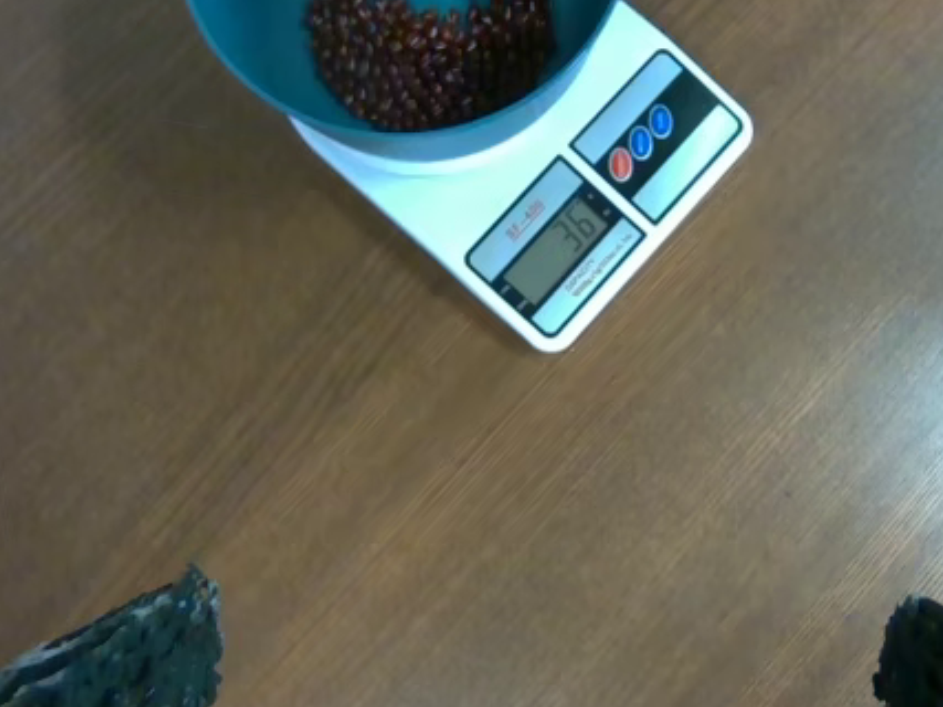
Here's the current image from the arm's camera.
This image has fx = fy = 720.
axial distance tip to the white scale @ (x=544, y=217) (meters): 0.261
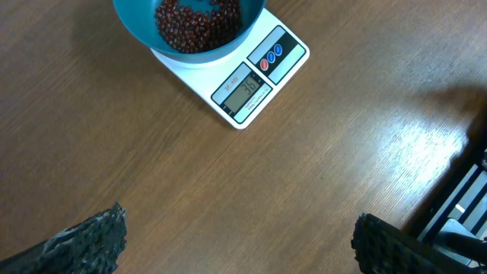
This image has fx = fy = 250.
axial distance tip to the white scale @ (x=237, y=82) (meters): 0.261
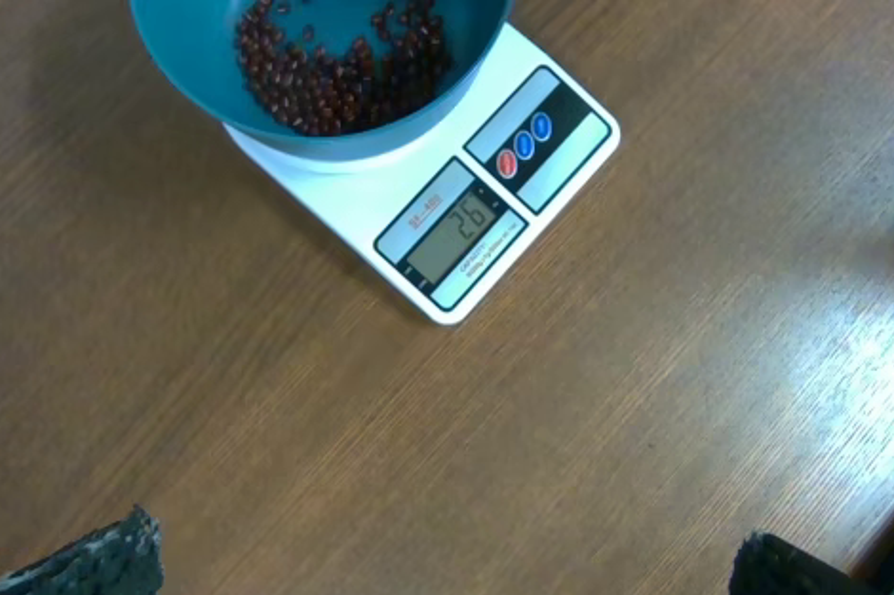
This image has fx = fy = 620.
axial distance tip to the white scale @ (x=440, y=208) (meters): 0.262
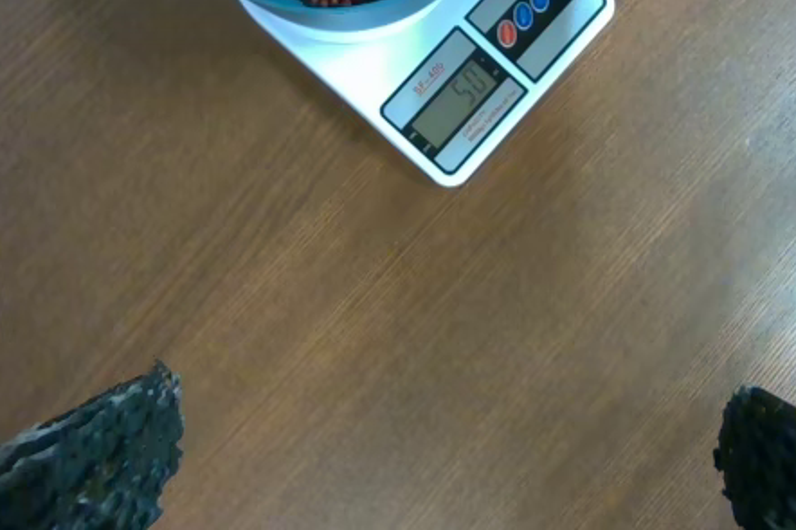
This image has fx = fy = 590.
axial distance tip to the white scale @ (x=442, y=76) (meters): 0.261
